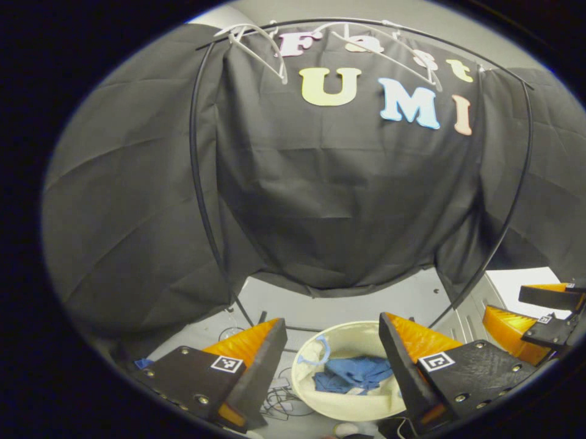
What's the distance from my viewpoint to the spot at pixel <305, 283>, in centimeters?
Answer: 112 centimeters.
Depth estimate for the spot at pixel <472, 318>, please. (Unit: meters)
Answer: 0.38 meters.
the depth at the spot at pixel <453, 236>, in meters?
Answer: 0.91 meters.
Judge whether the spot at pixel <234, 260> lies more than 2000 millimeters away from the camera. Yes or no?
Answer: No.
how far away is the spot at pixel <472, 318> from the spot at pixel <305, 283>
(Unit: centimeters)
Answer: 93 centimeters.
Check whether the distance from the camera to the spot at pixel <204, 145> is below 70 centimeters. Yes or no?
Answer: No.
